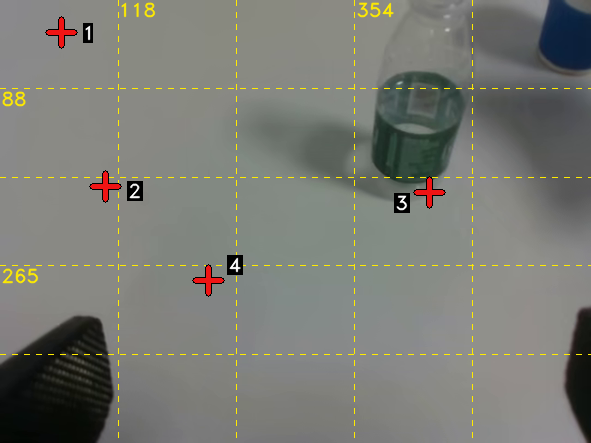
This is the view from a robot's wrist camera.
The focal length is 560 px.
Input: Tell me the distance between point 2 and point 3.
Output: around 24.6 centimetres
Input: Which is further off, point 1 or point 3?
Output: point 1
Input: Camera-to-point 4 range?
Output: around 37.9 centimetres
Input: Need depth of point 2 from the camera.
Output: around 43.1 centimetres
